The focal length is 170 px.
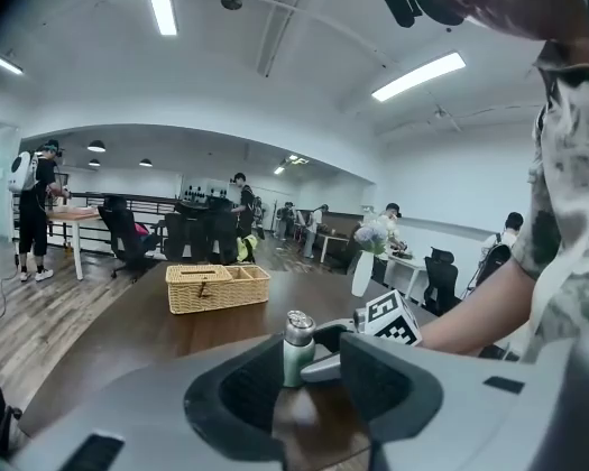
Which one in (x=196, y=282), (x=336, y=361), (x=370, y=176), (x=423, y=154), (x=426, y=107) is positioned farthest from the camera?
(x=370, y=176)

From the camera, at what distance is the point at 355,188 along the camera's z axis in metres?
5.050

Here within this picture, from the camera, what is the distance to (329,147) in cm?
323.7

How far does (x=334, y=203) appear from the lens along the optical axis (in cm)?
558.9

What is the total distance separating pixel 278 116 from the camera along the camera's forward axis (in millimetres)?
2862

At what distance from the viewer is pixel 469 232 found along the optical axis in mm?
1858

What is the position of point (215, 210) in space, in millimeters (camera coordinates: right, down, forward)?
(-908, -297, 1904)

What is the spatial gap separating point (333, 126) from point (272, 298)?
370.2cm

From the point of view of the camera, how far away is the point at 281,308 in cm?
55.5

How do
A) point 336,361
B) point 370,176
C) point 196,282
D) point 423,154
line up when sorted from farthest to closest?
1. point 370,176
2. point 423,154
3. point 196,282
4. point 336,361

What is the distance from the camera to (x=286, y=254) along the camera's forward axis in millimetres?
5022

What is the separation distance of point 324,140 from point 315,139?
19.5 centimetres

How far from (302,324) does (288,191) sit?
584.6cm

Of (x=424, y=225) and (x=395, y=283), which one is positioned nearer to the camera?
(x=424, y=225)

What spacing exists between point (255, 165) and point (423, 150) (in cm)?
482.6

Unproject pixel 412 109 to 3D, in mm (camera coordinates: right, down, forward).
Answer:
(2089, -2414, 2331)

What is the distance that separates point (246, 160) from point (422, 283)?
19.624ft

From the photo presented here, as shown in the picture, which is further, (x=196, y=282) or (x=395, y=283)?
(x=395, y=283)

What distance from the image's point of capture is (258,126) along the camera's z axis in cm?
280.7

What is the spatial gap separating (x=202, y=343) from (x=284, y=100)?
376.4 centimetres

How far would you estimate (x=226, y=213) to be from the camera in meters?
1.960

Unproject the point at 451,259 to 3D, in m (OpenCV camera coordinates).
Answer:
(1.880, 0.261, 1.533)
